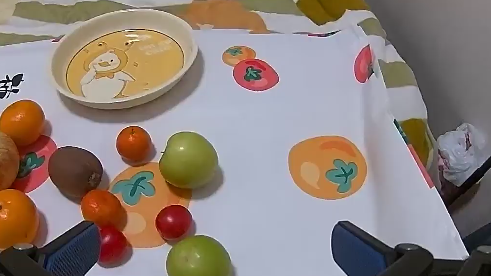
In a list sorted by decreasing x-coordinate, would an object exactly at the image centre come after or before the plate at <119, 60>?
before
Would the test x > width / 2 evaluate to true for the plate at <119, 60>?
no
